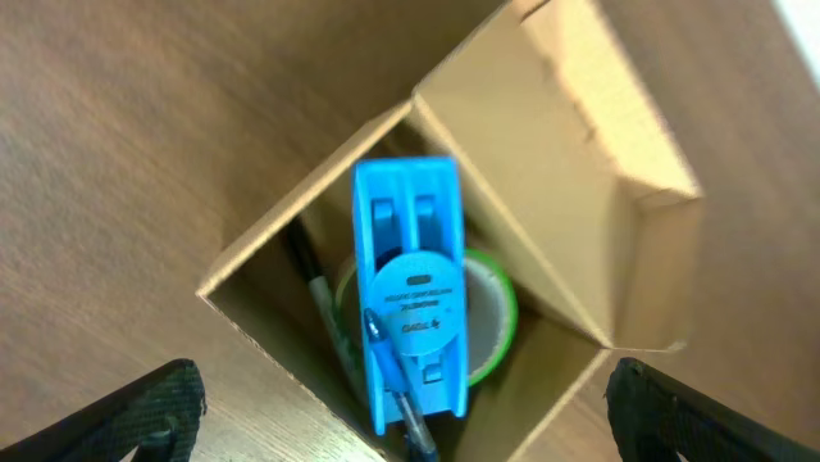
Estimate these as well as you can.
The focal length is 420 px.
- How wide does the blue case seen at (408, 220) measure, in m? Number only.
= 0.054
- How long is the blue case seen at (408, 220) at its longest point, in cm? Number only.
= 13.4
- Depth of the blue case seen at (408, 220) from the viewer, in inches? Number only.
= 8.1
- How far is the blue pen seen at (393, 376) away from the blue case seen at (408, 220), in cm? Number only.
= 7.8
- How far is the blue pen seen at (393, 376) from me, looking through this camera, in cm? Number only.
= 20.6
